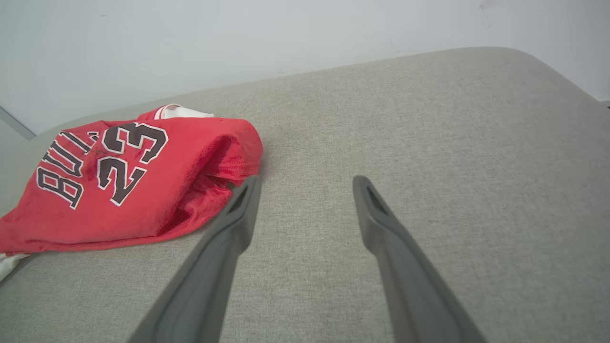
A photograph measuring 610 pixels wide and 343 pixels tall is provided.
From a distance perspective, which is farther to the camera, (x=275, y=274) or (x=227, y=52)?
(x=227, y=52)

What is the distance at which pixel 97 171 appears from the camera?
0.860ft

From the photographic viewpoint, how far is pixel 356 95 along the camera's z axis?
33.0 centimetres

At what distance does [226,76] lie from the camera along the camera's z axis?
0.609 meters

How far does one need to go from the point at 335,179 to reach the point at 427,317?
18.2 cm

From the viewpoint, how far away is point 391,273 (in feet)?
0.225

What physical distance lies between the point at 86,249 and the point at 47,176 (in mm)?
105

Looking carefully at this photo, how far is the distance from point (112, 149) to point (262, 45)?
41.6cm

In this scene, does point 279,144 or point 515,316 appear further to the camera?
point 279,144

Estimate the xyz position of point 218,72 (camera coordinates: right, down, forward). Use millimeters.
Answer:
(-223, -253, 603)

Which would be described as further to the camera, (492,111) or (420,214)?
(492,111)

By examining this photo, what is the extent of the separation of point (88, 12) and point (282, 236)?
0.710m

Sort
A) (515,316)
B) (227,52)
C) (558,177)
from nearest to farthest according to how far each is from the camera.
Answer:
(515,316) → (558,177) → (227,52)

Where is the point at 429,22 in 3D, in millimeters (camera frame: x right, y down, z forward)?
(277, -322, 496)

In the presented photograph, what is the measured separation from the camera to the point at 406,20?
1.627ft

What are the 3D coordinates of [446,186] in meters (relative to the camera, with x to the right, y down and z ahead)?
(0.131, 0.015, 0.211)

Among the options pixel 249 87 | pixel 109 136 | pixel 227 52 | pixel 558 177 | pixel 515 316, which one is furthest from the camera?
pixel 227 52

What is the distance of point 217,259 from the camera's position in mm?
67

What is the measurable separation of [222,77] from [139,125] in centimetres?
40.8

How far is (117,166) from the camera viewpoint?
256 millimetres

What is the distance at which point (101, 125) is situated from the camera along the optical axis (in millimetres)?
288

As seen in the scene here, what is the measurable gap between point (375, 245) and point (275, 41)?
0.572 metres

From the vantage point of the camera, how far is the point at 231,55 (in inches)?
22.41
